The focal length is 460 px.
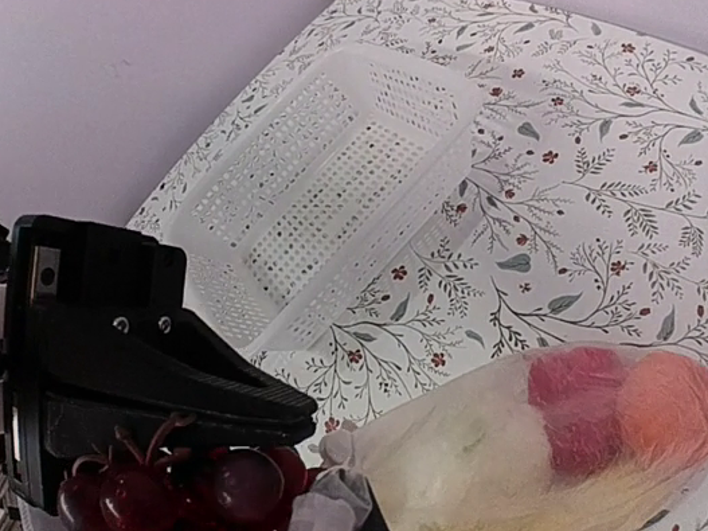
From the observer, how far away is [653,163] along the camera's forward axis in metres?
0.38

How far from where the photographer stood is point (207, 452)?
110 millimetres

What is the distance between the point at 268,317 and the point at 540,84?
1.408 ft

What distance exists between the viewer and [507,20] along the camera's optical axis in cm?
56.2

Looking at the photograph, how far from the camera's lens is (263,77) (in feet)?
2.68

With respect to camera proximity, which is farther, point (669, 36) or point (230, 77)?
point (230, 77)

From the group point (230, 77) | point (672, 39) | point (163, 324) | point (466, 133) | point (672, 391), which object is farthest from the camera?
point (230, 77)

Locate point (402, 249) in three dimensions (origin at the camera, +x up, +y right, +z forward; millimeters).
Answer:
(17, 51, 482)

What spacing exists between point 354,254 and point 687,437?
0.30m

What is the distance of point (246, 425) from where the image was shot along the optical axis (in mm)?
112

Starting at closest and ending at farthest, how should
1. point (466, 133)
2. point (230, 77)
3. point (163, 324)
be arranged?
1. point (163, 324)
2. point (466, 133)
3. point (230, 77)

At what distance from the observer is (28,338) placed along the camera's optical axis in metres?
0.12

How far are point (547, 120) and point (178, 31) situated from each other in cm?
67.7

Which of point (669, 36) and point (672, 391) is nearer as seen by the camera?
point (672, 391)

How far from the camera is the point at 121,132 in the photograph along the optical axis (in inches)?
30.68

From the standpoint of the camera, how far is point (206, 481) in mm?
103

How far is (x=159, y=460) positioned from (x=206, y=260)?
50.8 centimetres

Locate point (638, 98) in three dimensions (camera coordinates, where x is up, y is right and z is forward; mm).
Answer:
(178, 312, 411)

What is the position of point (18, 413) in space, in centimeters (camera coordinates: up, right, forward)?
(-4.8, -10.6, 11.3)

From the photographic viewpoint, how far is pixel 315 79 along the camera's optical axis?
54.4 cm

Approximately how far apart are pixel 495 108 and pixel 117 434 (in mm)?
515

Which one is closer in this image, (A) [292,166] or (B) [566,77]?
(B) [566,77]
